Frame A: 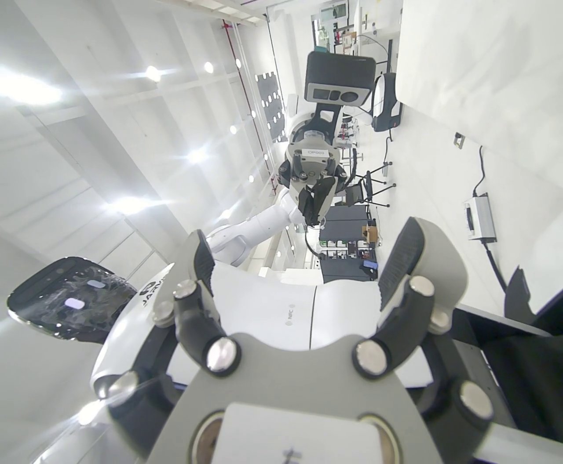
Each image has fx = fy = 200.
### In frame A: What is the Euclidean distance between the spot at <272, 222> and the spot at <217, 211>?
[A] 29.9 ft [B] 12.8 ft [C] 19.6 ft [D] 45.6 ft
[C]

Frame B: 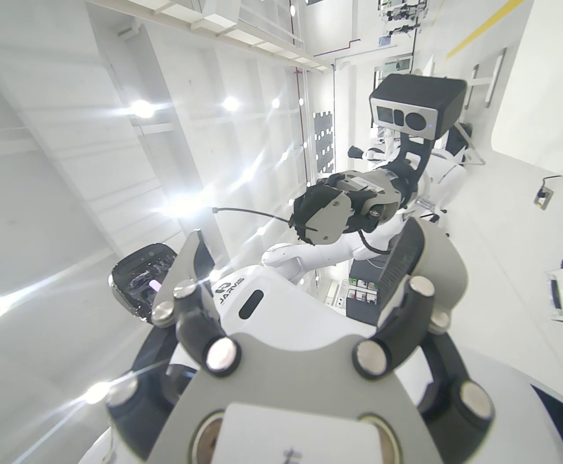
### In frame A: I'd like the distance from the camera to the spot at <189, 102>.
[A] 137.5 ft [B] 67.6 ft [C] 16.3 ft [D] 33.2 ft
[C]

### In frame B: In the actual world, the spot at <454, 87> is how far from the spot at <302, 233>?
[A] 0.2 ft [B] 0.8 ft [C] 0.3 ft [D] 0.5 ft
[D]

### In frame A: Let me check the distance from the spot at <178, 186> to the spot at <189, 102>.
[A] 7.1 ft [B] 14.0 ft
[A]

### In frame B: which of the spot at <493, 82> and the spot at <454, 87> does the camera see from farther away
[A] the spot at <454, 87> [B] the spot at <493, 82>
[B]

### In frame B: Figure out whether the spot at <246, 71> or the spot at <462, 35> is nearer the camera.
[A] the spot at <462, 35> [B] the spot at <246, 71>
[A]

